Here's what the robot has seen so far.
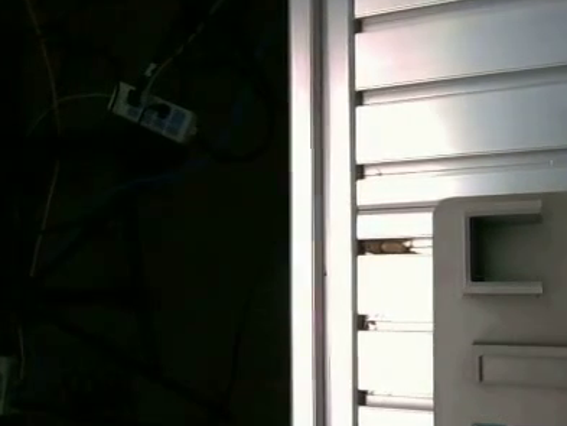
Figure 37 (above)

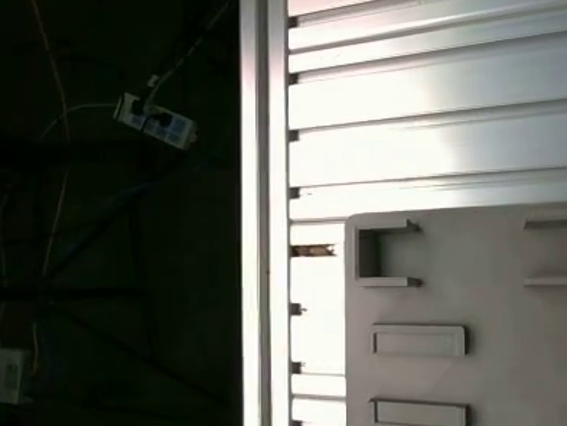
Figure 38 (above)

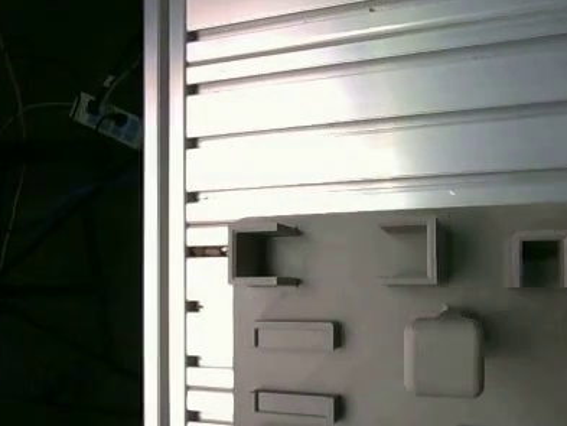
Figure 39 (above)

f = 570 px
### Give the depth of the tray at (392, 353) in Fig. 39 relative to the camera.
34 centimetres

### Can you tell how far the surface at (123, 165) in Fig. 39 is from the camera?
138 centimetres

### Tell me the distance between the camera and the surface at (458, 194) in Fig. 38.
34 centimetres

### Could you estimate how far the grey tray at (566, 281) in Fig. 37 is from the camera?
25 centimetres

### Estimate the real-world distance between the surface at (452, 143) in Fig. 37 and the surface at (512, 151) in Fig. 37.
3 centimetres

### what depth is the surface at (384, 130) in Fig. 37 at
30 centimetres

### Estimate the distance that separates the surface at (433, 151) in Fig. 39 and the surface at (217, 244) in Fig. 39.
16 centimetres

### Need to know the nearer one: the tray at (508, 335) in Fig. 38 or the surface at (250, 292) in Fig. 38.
The tray at (508, 335) in Fig. 38

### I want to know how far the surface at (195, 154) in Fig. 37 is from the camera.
125 centimetres

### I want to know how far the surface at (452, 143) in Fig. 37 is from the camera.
28 centimetres

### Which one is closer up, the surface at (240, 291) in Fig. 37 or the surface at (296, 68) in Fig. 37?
The surface at (296, 68) in Fig. 37

